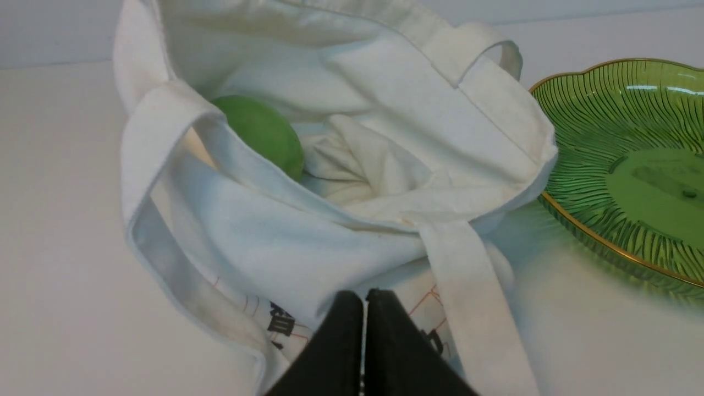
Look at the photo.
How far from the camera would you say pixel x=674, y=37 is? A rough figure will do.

52 cm

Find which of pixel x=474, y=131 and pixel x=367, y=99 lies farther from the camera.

pixel x=367, y=99

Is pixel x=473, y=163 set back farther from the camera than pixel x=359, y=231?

yes

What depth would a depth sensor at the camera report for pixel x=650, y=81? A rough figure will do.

40 cm

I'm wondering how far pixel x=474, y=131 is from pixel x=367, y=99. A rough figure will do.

9 cm

